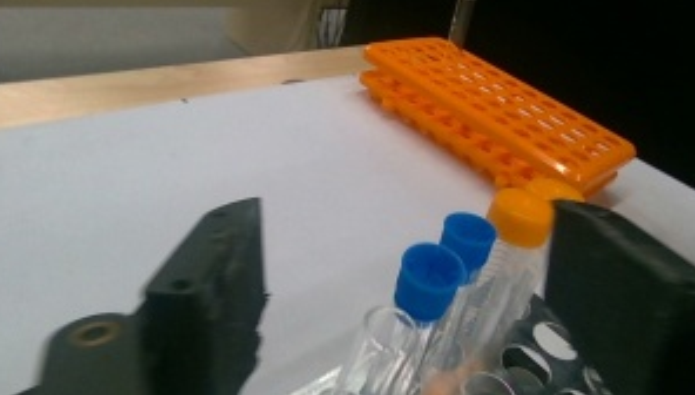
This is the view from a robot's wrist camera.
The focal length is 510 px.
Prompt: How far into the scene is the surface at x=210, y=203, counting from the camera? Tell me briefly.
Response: Seen from the camera, the surface at x=210, y=203 lies at a depth of 33.4cm.

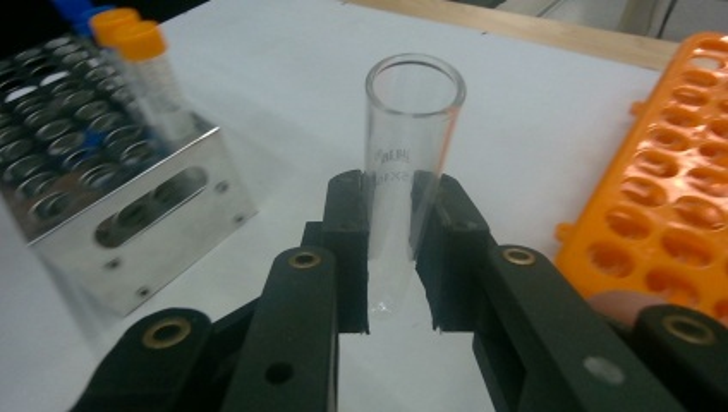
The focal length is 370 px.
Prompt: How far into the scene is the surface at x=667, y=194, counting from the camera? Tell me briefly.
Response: Seen from the camera, the surface at x=667, y=194 lies at a depth of 17.1cm.

